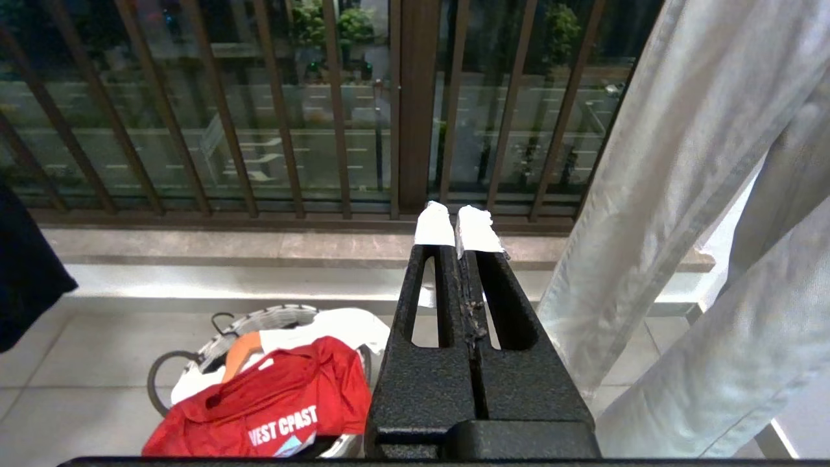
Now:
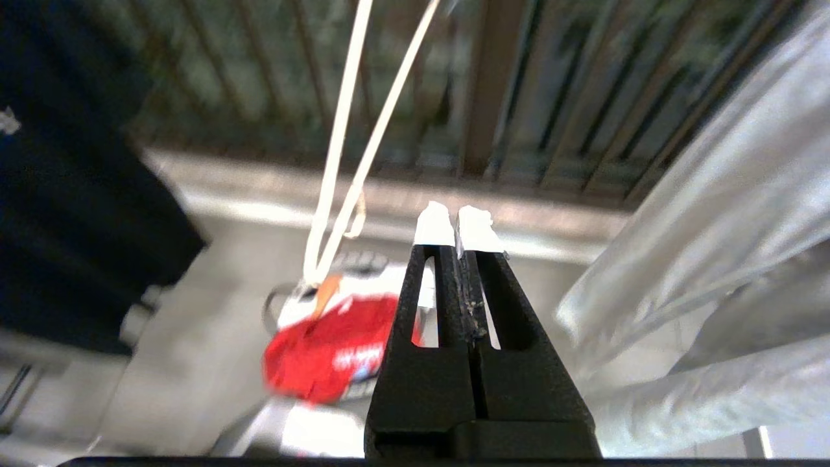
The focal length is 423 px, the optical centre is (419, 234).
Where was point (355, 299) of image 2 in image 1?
[280, 354]
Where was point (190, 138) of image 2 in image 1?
[74, 203]
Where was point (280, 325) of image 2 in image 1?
[174, 401]
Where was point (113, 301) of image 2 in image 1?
out of view
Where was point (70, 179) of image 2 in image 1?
out of view
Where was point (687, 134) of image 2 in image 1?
hidden
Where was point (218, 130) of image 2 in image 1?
[109, 187]
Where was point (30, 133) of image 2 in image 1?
out of view
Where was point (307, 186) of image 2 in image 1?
[219, 243]
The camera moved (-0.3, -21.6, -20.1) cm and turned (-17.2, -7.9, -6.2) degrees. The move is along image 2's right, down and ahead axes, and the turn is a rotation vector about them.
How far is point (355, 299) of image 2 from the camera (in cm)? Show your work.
Same point in image 1: (280, 354)
Lens distortion: small
Without the rotation = (280, 354) rotated by (17.2, 7.9, 6.2) degrees = (341, 211)
Shift in y = 211 - 299 = -88 px
Pixels from centre = 211 - 234 = -23 px
Depth = (focal length · move down - pixels from centre · move ahead) / shift = (423 · (-21.6) - (-23) · (-20.1)) / (-88) = (-9136.8 - 462.3) / (-88) = -9599.1 / (-88) = 109.1 cm
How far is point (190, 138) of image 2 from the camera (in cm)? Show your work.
Same point in image 1: (74, 203)
Lens distortion: small
Without the rotation = (74, 203) rotated by (17.2, 7.9, 6.2) degrees = (151, 44)
Shift in y = 44 - 138 = -94 px
Pixels from centre = 44 - 234 = -190 px
Depth = (focal length · move down - pixels from centre · move ahead) / shift = (423 · (-21.6) - (-190) · (-20.1)) / (-94) = (-9136.8 - 3819) / (-94) = -12955.8 / (-94) = 137.8 cm
